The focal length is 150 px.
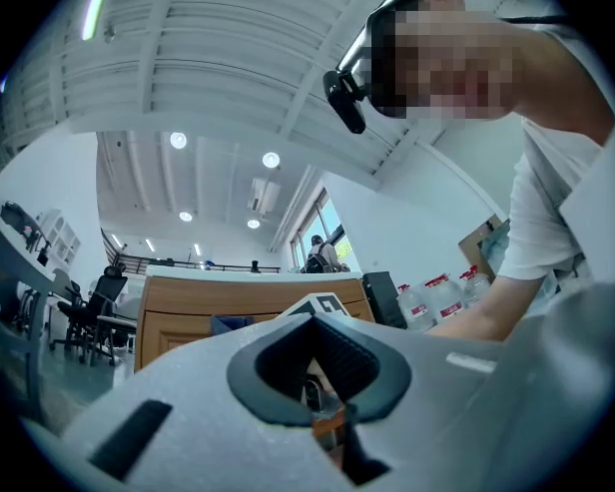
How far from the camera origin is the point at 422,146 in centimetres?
181.3

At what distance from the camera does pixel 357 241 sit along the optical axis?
3119mm

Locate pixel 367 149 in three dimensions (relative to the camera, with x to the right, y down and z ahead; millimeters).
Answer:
(1024, -1641, 2179)

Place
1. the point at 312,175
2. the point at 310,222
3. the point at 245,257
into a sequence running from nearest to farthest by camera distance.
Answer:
the point at 312,175
the point at 310,222
the point at 245,257

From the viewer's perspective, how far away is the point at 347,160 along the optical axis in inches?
90.95

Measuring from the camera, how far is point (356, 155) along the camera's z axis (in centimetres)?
225.6

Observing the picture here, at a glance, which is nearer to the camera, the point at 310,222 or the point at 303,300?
the point at 303,300

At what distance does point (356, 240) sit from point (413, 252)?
1269 mm

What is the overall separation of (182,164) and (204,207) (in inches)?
84.94

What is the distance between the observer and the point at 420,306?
1.30 metres

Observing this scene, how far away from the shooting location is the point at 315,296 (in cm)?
20.0

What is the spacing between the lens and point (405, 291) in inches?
57.83

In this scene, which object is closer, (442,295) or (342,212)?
(442,295)

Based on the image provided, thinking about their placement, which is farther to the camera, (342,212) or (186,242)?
(186,242)

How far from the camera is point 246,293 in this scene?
30.5cm

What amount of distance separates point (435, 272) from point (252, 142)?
302.1 cm

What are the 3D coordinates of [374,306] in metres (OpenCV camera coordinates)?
(0.811, 0.741, 1.666)

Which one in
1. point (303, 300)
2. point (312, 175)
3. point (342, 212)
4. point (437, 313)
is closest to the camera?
point (303, 300)

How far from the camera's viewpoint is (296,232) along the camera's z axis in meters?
6.64

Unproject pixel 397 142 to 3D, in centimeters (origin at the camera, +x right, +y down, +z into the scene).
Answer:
(161.0, -184.4, 210.8)

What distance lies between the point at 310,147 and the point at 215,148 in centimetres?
431.4

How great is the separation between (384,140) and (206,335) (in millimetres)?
3069

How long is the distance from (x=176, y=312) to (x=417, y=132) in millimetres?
3311
